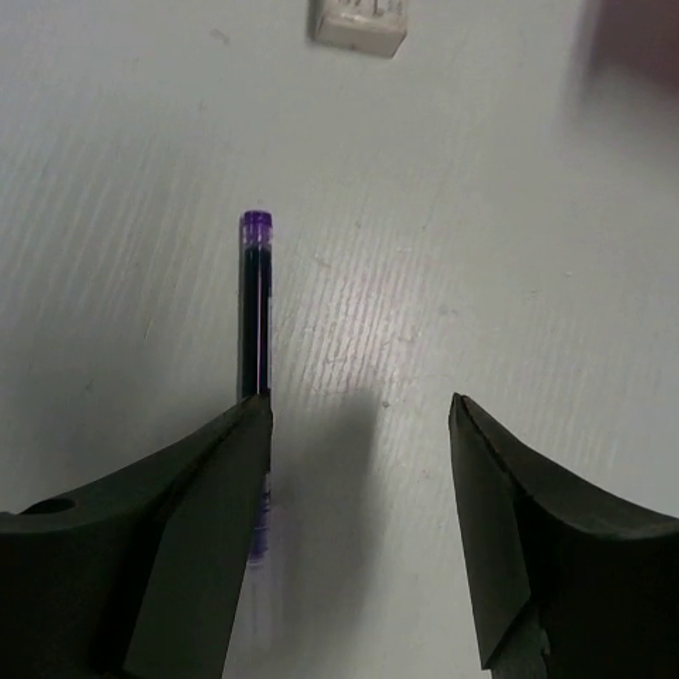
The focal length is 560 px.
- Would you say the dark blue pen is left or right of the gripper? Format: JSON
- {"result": "left"}
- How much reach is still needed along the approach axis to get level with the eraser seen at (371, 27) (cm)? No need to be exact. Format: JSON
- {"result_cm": 12}
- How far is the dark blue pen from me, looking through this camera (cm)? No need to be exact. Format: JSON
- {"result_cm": 19}
